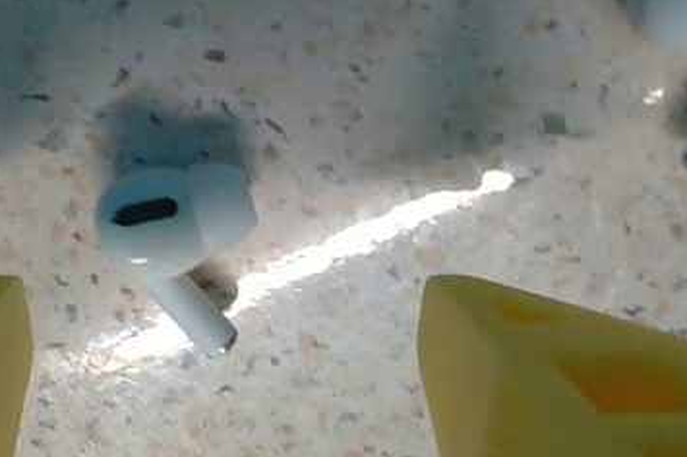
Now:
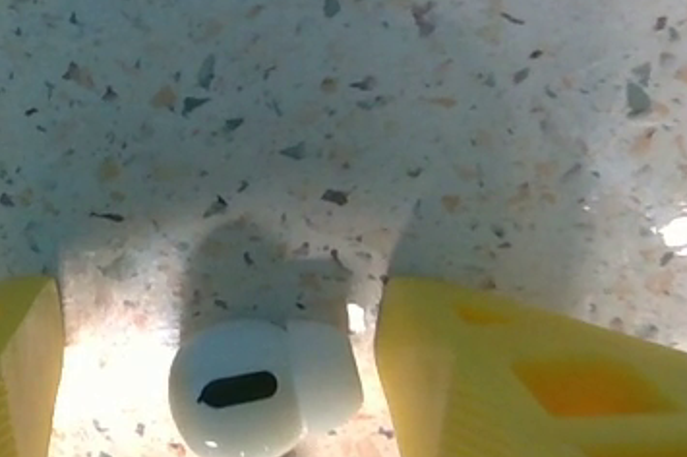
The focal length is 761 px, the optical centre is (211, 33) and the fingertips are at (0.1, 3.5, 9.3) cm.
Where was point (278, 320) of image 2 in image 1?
[182, 164]
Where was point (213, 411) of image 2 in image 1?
[126, 229]
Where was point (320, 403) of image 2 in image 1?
[217, 221]
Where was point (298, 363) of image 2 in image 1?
[198, 191]
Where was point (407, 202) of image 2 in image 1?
[274, 52]
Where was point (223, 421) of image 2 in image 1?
[137, 238]
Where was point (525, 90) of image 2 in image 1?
out of view
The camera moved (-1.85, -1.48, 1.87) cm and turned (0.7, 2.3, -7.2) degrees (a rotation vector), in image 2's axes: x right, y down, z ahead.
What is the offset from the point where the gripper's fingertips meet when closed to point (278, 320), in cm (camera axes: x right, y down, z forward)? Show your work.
In image 1: (182, 164)
Lens distortion: small
Without the rotation = (182, 164) rotated by (-0.7, -2.3, 7.2) degrees = (134, 167)
Disparity in y = 167 - 320 = -153 px
Pixels from centre = 167 - 33 = 134 px
Depth = (focal length * move down - pixels from centre * move ahead) / disparity = (761 * (-1.48) - 134 * 1.87) / (-153) = (-1126.28 - 250.58) / (-153) = -1376.86 / (-153) = 9.0 cm
Right of the camera = (x - centre x) * depth / focal length = (278 - 211) * 9.0 / 761 = 0.8 cm
Down from the camera = (y - centre y) * depth / focal length = (320 - 33) * 9.0 / 761 = 3.4 cm
Offset = (right, down, depth) - fingertips = (0.8, 3.4, 9.0) - (0.1, 3.5, 9.3) = (0.7, -0.1, -0.3) cm
Between the fingers? yes
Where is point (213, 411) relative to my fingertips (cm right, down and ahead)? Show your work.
In image 1: (126, 229)
Lens distortion: small
Without the rotation = (126, 229) rotated by (-0.7, -2.3, 7.2) degrees = (70, 226)
Disparity in y = 226 - 411 = -185 px
Pixels from centre = 226 - 33 = 193 px
Depth = (focal length * move down - pixels from centre * move ahead) / disparity = (761 * (-1.48) - 193 * 1.87) / (-185) = (-1126.28 - 360.91) / (-185) = -1487.19 / (-185) = 8.0 cm
Right of the camera = (x - centre x) * depth / focal length = (213 - 211) * 8.0 / 761 = 0.0 cm
Down from the camera = (y - centre y) * depth / focal length = (411 - 33) * 8.0 / 761 = 4.0 cm
Offset = (right, down, depth) - fingertips = (0.0, 4.0, 8.0) - (0.1, 3.5, 9.3) = (-0.1, 0.5, -1.3) cm
Between the fingers? yes
